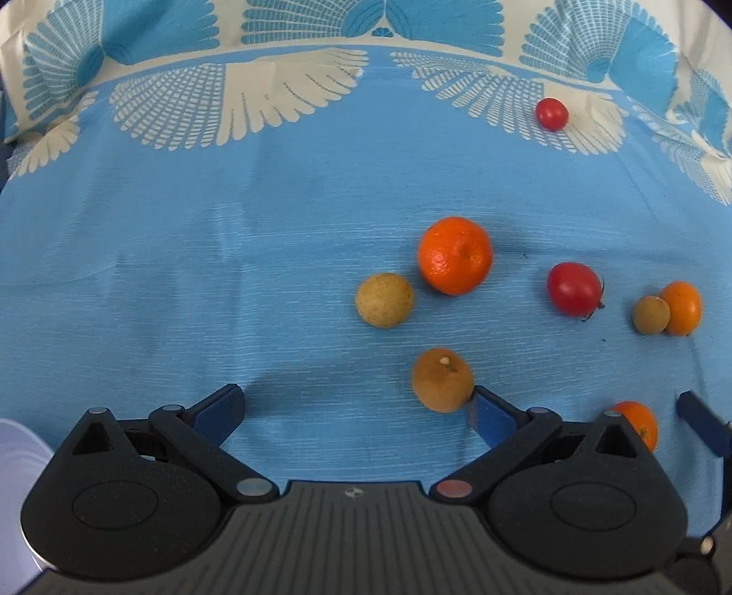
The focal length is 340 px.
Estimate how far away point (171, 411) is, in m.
0.091
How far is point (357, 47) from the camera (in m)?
0.265
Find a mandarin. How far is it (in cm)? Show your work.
Location: (455, 255)
Edge pixels: (421, 239), (488, 273)
Apparent size = √((488 − 421)² + (273 − 239)²) = 75 px
Actual size ≈ 3.6 cm
Depth = focal length × actual size / apparent size = 340 × 3.6 / 75 = 16.3 cm
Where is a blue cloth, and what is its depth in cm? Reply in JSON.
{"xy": [183, 275], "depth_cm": 17.2}
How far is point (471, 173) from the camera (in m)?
0.204
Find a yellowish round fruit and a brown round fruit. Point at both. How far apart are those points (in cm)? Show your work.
Yellowish round fruit: at (384, 300), depth ≈ 15.1 cm
Brown round fruit: at (442, 380), depth ≈ 13.2 cm
Offset in the image plane ≈ 3.9 cm
Depth offset = 15.1 − 13.2 = 1.9 cm
Straight-line distance = √(offset in the image plane² + depth offset²) = √(3.9² + 1.9²) = 4.3 cm
